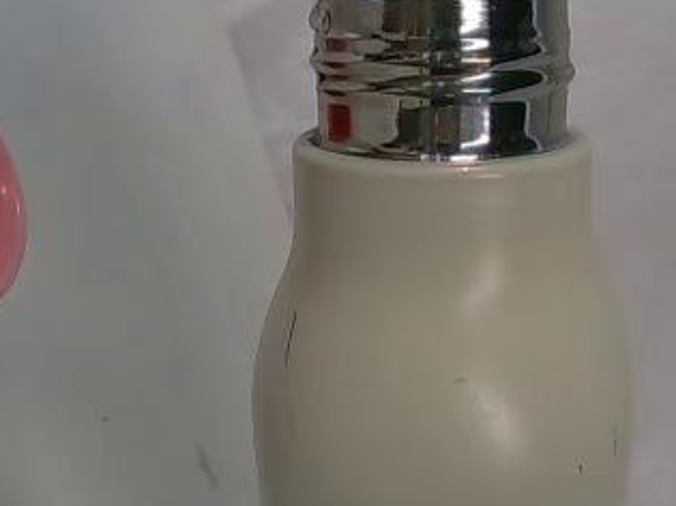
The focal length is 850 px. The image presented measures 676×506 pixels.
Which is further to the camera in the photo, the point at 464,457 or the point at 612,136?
the point at 612,136

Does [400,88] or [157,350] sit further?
[157,350]

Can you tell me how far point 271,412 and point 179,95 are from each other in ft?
1.19

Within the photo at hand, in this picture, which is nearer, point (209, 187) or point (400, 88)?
point (400, 88)

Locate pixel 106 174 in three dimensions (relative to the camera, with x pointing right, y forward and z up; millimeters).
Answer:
(-101, 382, 34)

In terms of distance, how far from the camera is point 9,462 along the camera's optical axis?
0.27m

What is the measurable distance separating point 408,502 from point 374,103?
61 millimetres

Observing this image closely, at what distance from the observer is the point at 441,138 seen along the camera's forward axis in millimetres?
123

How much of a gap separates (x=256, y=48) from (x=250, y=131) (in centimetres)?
11.9

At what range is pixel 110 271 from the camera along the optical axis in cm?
35.5

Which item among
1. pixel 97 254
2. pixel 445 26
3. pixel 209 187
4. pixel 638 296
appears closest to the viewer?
pixel 445 26

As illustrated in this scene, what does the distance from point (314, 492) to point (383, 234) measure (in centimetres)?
4.5

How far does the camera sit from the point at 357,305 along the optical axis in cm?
13.0

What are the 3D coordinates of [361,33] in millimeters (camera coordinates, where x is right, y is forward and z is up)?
(4, 125, 32)

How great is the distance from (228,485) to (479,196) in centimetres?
27.1

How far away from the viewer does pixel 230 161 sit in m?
0.50

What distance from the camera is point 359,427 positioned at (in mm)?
130

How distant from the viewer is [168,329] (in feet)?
1.22

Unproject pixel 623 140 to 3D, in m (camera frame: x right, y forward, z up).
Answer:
(0.179, 0.520, 0.071)

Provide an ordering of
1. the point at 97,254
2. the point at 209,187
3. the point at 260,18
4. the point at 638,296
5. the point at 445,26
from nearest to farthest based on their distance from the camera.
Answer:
the point at 445,26 < the point at 97,254 < the point at 209,187 < the point at 638,296 < the point at 260,18

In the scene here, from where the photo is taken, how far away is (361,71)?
0.415ft

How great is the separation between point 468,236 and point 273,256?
0.38 meters

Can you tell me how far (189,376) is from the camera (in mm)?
372
